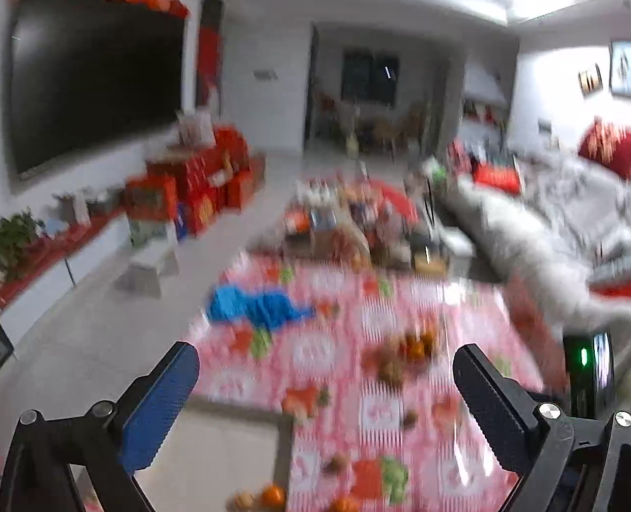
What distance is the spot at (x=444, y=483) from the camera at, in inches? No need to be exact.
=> 13 inches or so.
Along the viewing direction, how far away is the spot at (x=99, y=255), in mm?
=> I'd say 1539 millimeters.
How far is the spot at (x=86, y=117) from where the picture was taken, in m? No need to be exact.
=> Approximately 1.39 meters.
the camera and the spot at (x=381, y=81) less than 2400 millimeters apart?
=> no
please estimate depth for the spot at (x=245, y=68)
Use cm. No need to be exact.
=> 387 centimeters, roughly.
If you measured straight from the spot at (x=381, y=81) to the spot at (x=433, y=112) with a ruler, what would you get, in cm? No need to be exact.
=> Close to 108 centimeters.
